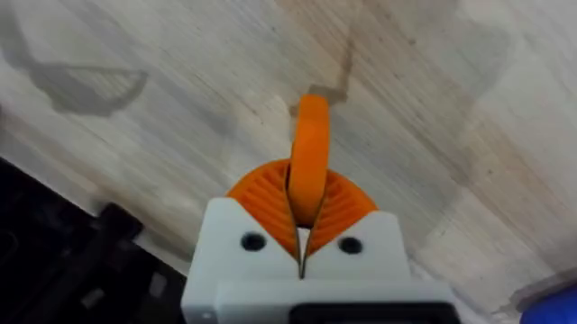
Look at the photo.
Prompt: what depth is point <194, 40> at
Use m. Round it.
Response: That's 0.24 metres.

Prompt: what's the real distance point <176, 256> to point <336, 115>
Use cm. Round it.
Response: The distance is about 25 centimetres.

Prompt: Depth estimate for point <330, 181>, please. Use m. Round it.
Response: 0.18 metres.

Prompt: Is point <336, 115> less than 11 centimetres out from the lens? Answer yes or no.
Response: no

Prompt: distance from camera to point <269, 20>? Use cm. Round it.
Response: Looks like 23 centimetres.

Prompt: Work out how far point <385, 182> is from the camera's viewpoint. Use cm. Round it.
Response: Roughly 28 centimetres.

